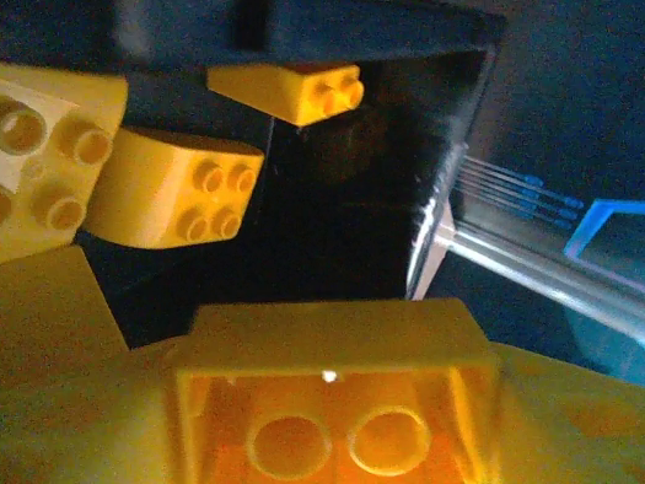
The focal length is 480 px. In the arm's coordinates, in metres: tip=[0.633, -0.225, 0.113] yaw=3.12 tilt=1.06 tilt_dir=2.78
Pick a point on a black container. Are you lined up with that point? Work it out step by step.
Black container: at (122, 17)
Spot straight below the gripper: (336, 364)
Error right in the picture ≈ -0.014 m
Error up in the picture ≈ 0.073 m
Picture right, in the arm's axes = (cos(yaw), sin(yaw)) = (cos(3.12), sin(3.12)) = (-1.000, 0.022)
Picture up, in the arm's axes = (-sin(yaw), cos(yaw)) = (-0.022, -1.000)
Move = error right × picture right + error up × picture up = -0.014 × (-1.000, 0.022) + 0.073 × (-0.022, -1.000) = (0.012, -0.073) m
Goal = tip + move = (0.633, -0.225) + (0.012, -0.073) = (0.645, -0.298) m
Length of the move = √(0.012² + (-0.073)²) = 0.074 m
Lined up (within 0.02 m)? 0.074 ≥ 0.02, so no
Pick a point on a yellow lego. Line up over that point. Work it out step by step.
Yellow lego: at (337, 355)
Spot straight below the gripper: (336, 364)
Error right in the picture ≈ -0.006 m
Error up in the picture ≈ 0.019 m
Picture right, in the arm's axes = (cos(yaw), sin(yaw)) = (cos(3.12), sin(3.12)) = (-1.000, 0.022)
Picture up, in the arm's axes = (-sin(yaw), cos(yaw)) = (-0.022, -1.000)
Move = error right × picture right + error up × picture up = -0.006 × (-1.000, 0.022) + 0.019 × (-0.022, -1.000) = (0.006, -0.019) m
Goal = tip + move = (0.633, -0.225) + (0.006, -0.019) = (0.639, -0.244) m
Length of the move = √(0.006² + (-0.019)²) = 0.01992 m
Lined up before the move (within 0.02 m)? 0.01992 < 0.02, so yes
